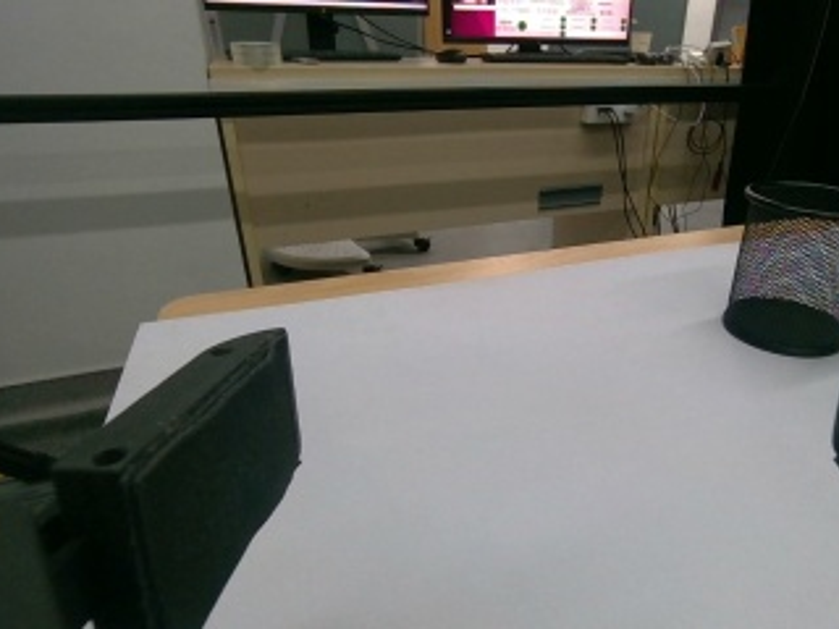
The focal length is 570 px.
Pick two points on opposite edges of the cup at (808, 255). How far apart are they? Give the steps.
Actual size ≈ 12.4 cm
Edges: (791, 356), (820, 185)
Apparent size = √((820 - 791)² + (356 - 185)²) = 173 px
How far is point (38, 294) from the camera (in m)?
1.252
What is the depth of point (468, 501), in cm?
25.2
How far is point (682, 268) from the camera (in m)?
0.519
